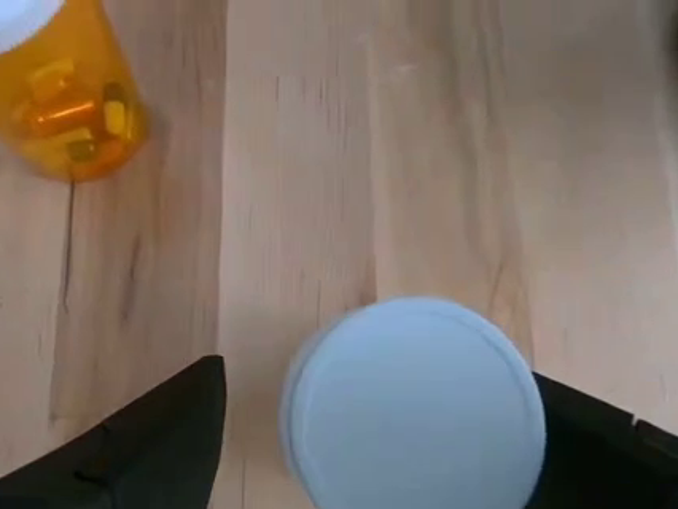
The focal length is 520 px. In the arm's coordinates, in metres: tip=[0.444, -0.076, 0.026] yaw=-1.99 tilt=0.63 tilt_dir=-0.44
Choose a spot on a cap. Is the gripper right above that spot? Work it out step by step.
Cap: pixel (414, 428)
Spot straight below the gripper: (362, 373)
Offset right in the picture ≈ 0.002 m
Offset up in the picture ≈ -0.011 m
Picture right, in the arm's axes = (cos(yaw), sin(yaw)) = (cos(-1.99), sin(-1.99)) = (-0.407, -0.913)
Picture up, in the arm's axes = (-sin(yaw), cos(yaw)) = (0.913, -0.407)
Move = offset right × picture right + offset up × picture up = 0.002 × (-0.407, -0.913) + (-0.011) × (0.913, -0.407) = (-0.011, 0.003) m
New position = tip + move = (0.444, -0.076) + (-0.011, 0.003) = (0.433, -0.073) m
Length of the move = √((-0.011)² + 0.003²) = 0.011 m
Lined up (within 0.02 m)? 0.011 < 0.02, so yes
